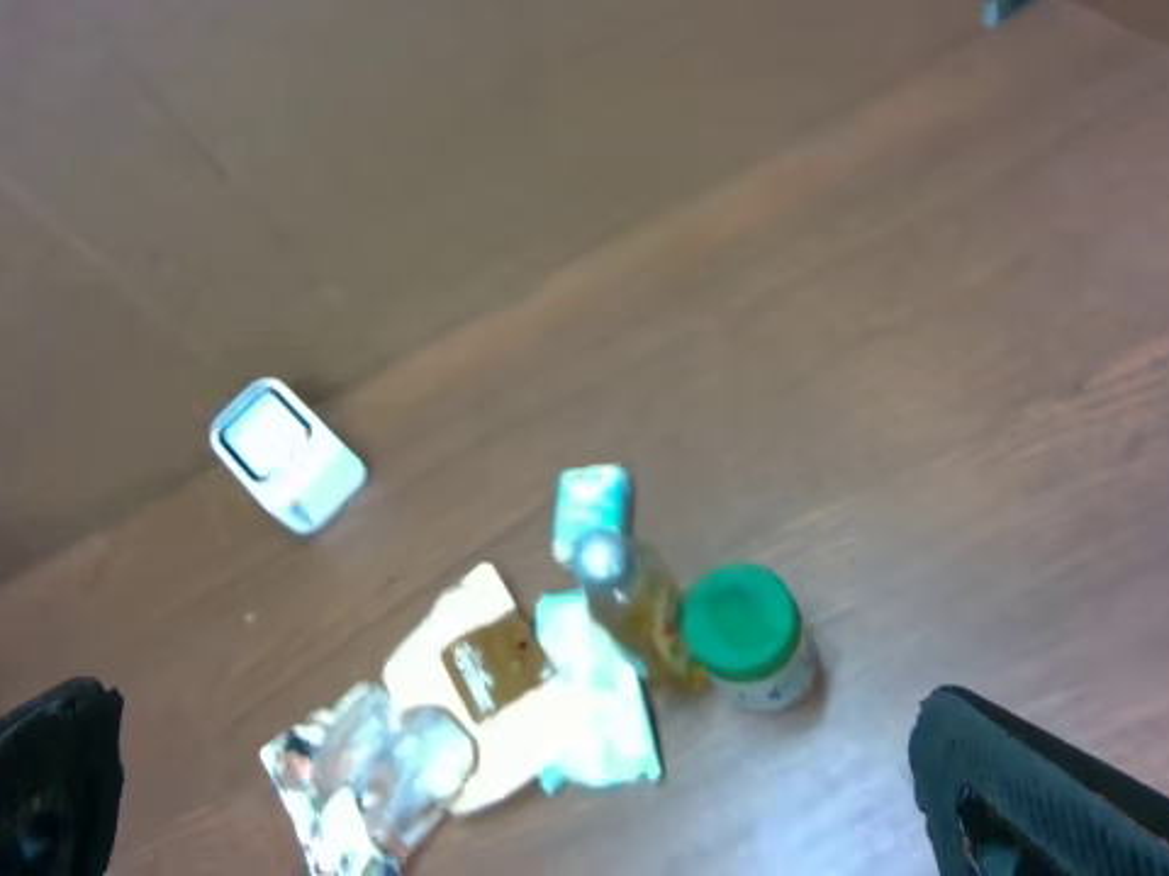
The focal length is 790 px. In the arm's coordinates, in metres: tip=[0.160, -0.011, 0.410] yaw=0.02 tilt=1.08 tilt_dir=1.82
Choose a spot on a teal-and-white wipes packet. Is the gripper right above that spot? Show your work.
Teal-and-white wipes packet: pixel (610, 755)
Spot straight below the gripper: below the picture
Offset right in the picture: about -0.129 m
Offset up in the picture: about 0.091 m
Picture right, in the arm's axes = (cos(yaw), sin(yaw)) = (cos(0.02), sin(0.02)) = (1.000, 0.020)
Picture up, in the arm's axes = (-sin(yaw), cos(yaw)) = (-0.020, 1.000)
Move = offset right * picture right + offset up * picture up = -0.129 * (1.000, 0.020) + 0.091 * (-0.020, 1.000) = (-0.131, 0.088) m
Target = tip + move = (0.160, -0.011) + (-0.131, 0.088) = (0.029, 0.077) m
Distance to move = sqrt((-0.131)^2 + 0.088^2) = 0.158 m
Lined up (within 0.02 m)? 0.158 >= 0.02, so no
